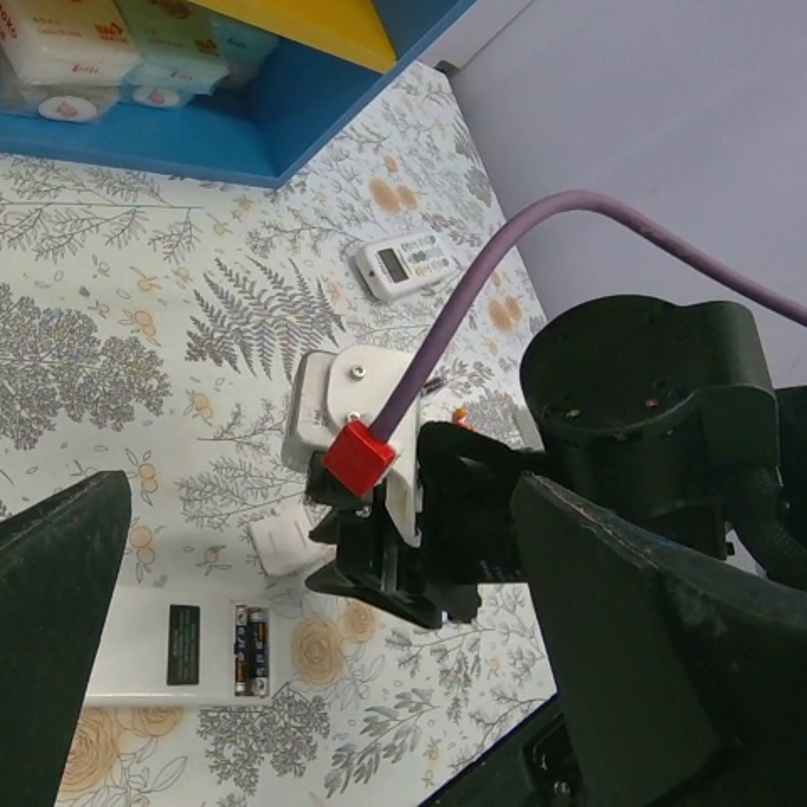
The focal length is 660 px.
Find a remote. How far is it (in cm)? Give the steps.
Pixel: (402, 264)
Opposite edges: (395, 239), (417, 290)
Size in the image = sqrt((417 - 395)^2 + (290 - 239)^2) = 56 px
Real size: about 4.9 cm
Depth = focal length * real size / size in the image = 660 * 4.9 / 56 = 57.8 cm
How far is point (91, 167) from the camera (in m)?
0.409
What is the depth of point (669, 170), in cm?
73.2
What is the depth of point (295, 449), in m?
0.226
